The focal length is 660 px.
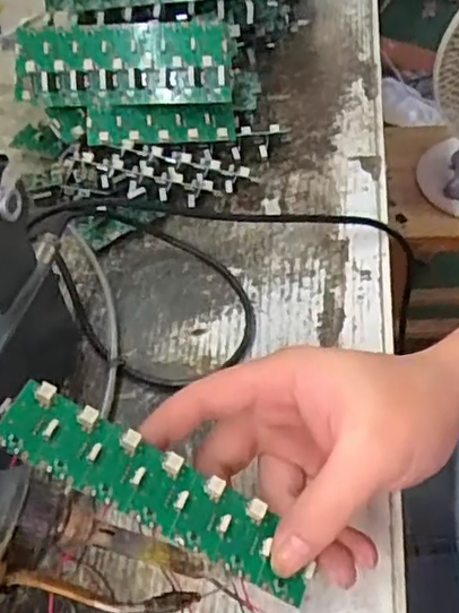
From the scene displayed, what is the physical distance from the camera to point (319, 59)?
540mm

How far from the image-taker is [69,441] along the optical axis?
26.5 centimetres

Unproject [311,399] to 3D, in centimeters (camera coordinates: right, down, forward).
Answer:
(3.5, 3.9, 27.9)

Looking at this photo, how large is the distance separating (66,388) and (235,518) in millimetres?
145

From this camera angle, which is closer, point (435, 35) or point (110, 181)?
point (110, 181)

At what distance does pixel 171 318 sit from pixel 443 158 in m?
0.613

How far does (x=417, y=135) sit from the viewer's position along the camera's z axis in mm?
936

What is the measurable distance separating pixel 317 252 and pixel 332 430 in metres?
0.166

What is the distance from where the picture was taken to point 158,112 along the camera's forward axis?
0.445m

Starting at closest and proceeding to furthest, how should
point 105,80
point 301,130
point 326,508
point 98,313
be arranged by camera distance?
1. point 326,508
2. point 98,313
3. point 105,80
4. point 301,130

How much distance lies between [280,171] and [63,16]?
0.593 feet

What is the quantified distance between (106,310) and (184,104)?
151mm

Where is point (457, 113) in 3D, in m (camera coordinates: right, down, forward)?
(0.236, -0.200, 0.687)

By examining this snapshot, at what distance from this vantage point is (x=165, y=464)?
10.72 inches

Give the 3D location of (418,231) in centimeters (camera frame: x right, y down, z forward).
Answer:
(23.9, -9.5, 83.4)

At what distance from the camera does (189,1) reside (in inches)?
17.27

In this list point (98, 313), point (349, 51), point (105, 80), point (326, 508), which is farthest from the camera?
point (349, 51)

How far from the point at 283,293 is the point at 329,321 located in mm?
34

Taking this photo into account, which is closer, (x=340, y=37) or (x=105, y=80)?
(x=105, y=80)

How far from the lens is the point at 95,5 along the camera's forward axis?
0.446 metres

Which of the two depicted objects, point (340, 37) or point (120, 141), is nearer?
point (120, 141)

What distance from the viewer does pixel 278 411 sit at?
287 mm

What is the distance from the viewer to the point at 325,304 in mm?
393
